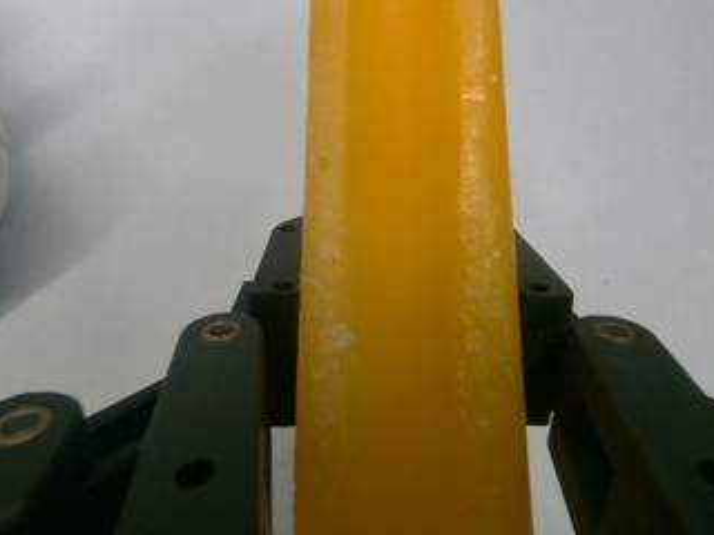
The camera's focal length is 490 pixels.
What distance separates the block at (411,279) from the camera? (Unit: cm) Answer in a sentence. The z-distance from the camera to the block at (411,279) is 7.5 centimeters.
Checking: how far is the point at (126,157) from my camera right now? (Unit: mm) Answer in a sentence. In this image, the depth of the point at (126,157) is roughly 191 millimeters.
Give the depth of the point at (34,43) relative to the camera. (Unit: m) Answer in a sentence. Seen from the camera, the point at (34,43) lies at a depth of 0.197 meters.
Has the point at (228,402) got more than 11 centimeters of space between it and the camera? no
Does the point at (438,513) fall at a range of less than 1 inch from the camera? no
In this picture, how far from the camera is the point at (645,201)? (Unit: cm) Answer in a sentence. The camera is separated from the point at (645,201) by 21.7 centimeters.
